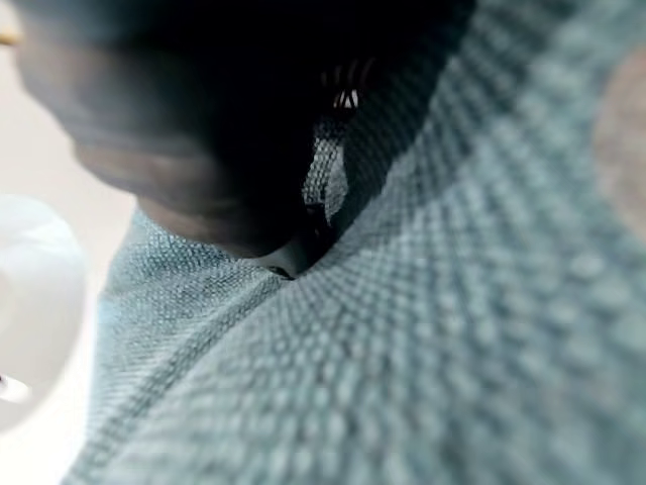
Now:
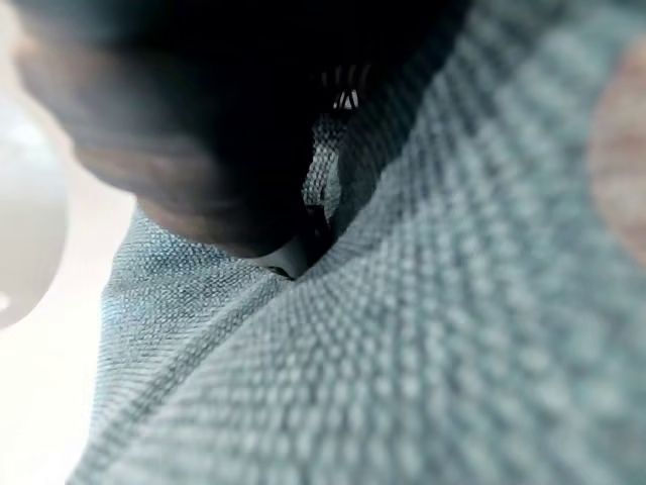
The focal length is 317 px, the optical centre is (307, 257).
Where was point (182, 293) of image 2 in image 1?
moved
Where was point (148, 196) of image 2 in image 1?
on the gripper
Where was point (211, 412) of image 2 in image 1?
moved
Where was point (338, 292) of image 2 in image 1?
moved
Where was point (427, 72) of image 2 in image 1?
on the gripper
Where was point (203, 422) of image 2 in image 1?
moved
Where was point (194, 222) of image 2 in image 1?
on the gripper
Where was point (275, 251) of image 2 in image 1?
on the gripper
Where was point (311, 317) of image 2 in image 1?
moved
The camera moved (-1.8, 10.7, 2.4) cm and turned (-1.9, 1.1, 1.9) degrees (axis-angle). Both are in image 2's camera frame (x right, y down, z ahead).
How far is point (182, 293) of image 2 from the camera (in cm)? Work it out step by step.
Match in image 1: it moved, so can't triangulate
Depth ≈ 10.7 cm
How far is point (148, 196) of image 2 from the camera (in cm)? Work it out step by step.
Match in image 1: it moves with the camera, so can't triangulate
Depth ≈ 6.1 cm
